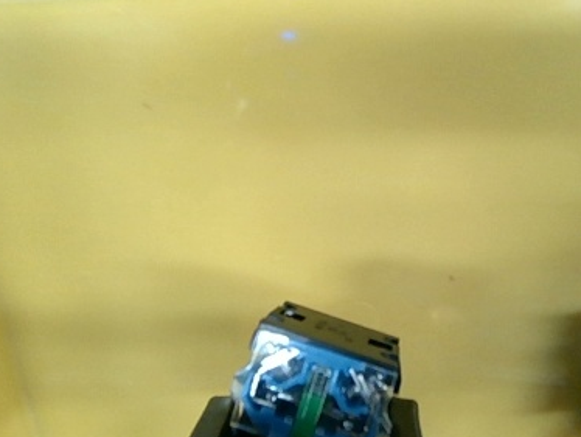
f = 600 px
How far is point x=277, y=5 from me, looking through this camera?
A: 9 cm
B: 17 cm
B

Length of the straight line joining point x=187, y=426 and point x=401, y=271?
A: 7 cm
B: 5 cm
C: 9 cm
C

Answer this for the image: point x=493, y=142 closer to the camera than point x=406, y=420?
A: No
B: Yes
A

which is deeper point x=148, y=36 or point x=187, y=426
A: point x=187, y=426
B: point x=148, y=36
A

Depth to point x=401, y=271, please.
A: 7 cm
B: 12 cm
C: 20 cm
C

